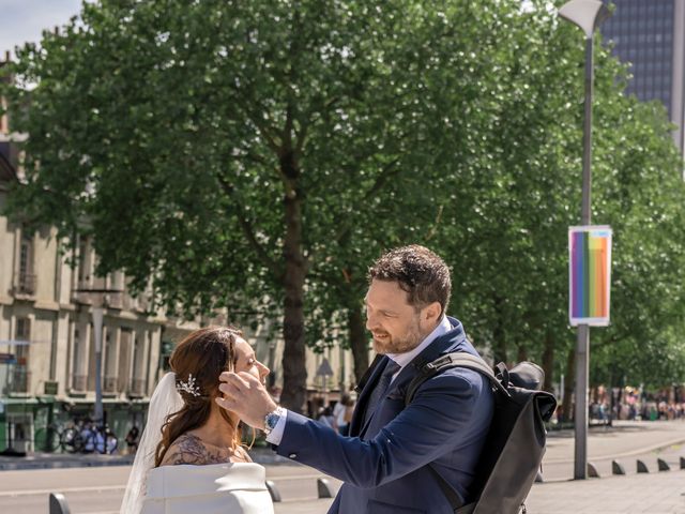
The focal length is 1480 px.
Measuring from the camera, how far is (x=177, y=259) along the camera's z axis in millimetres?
40562

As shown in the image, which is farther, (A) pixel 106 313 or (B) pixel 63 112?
(A) pixel 106 313

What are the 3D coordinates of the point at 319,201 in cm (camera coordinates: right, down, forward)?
(-63, -151, 4047)

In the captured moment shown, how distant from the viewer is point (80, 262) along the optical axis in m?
54.8

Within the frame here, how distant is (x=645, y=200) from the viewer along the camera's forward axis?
58625 mm

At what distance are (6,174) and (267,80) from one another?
655 inches

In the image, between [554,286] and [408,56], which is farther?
[554,286]

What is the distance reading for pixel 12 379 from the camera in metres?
35.5

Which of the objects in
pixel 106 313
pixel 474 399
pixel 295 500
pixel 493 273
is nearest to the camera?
pixel 474 399

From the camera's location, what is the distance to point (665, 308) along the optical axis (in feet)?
202

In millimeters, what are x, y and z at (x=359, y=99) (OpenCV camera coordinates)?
(419, -3989, 37438)

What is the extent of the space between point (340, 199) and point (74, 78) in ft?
25.0

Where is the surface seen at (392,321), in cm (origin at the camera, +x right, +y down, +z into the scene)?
(14, 19, 424)

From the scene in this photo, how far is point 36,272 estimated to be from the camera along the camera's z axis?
171 ft

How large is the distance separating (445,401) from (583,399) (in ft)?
74.2

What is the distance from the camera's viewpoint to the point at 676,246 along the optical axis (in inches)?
2522

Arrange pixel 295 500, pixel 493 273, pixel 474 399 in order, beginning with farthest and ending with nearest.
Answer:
pixel 493 273
pixel 295 500
pixel 474 399

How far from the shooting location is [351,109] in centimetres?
3744

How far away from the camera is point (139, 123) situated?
118 ft

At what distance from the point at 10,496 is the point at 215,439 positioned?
699 inches

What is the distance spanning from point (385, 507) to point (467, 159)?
33.4 meters

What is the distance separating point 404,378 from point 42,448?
1460 inches
